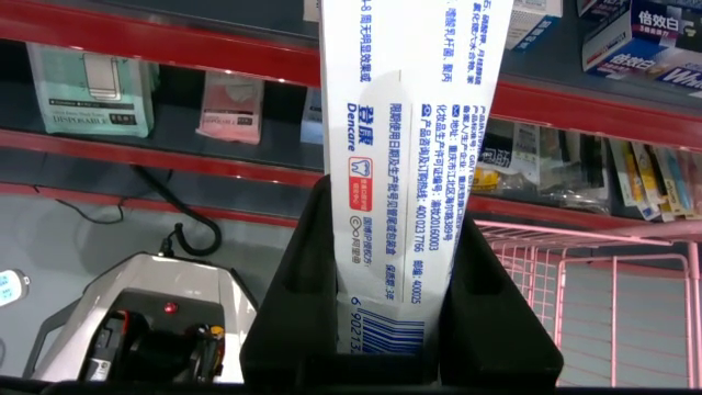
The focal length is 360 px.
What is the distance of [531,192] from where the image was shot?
69.5cm

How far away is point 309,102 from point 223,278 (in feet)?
1.99

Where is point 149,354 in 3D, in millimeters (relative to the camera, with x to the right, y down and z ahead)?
(-495, 383, 881)

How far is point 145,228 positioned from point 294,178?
0.68 meters

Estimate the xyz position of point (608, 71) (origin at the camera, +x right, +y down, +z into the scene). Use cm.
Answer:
(23.6, -11.7, 32.1)

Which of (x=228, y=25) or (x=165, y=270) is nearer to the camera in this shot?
(x=228, y=25)

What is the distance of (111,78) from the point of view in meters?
0.62

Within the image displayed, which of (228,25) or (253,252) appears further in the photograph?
(253,252)

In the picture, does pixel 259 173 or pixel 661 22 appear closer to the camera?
pixel 661 22

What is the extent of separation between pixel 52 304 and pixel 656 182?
1.63 meters

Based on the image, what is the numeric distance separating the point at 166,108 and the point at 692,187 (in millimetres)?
1120

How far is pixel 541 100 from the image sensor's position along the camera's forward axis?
12.86 inches

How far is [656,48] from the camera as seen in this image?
28.5cm

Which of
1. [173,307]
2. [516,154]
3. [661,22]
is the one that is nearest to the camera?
[661,22]

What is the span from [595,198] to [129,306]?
3.636 feet

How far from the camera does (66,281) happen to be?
1085mm

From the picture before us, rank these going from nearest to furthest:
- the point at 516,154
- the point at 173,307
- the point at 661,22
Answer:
the point at 661,22 < the point at 516,154 < the point at 173,307

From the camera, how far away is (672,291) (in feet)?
4.19

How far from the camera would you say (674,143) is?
36.3 centimetres

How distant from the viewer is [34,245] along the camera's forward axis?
108.7 cm

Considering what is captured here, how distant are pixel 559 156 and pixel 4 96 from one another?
1.07 metres

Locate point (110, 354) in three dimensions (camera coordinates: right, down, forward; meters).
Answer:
(-0.591, 0.382, 0.876)

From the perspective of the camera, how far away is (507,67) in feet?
1.05
